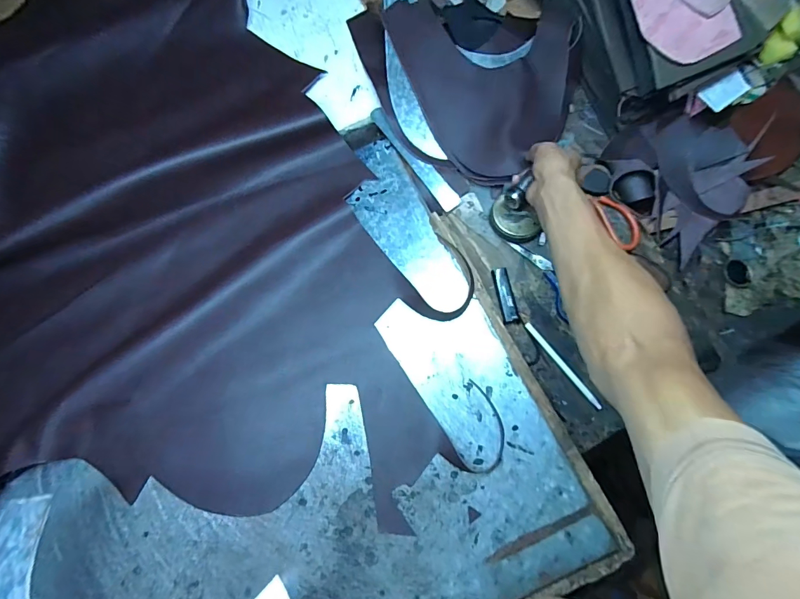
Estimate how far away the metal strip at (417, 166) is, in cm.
58.5
